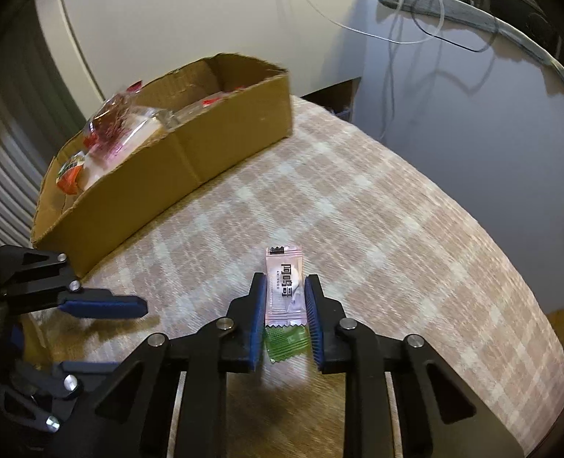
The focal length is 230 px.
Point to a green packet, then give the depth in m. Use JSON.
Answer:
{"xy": [284, 342], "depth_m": 0.111}

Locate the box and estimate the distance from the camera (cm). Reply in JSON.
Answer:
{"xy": [193, 154], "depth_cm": 14.5}

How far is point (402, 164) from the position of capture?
170 mm

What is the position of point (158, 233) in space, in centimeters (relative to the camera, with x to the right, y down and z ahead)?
(-9.8, 0.4, 15.9)

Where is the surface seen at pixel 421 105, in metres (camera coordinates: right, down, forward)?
(0.363, -0.319, 0.434)

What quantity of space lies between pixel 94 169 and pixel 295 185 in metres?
0.184

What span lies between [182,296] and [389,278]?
0.429 ft

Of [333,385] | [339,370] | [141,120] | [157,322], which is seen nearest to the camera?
[339,370]

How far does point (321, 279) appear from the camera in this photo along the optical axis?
0.425ft

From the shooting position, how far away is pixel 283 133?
19.0cm

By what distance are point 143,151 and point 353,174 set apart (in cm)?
15.2

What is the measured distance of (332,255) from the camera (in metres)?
0.136

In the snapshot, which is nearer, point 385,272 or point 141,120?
point 385,272

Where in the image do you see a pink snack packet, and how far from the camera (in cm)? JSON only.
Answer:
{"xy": [284, 281], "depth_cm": 12.6}

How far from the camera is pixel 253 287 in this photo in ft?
0.354

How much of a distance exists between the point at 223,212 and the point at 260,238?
0.119 feet

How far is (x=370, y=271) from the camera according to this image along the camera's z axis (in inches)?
5.04

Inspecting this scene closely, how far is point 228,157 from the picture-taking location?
17.0 centimetres

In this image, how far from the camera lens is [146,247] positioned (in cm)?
15.4

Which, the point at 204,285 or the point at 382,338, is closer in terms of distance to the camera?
the point at 382,338
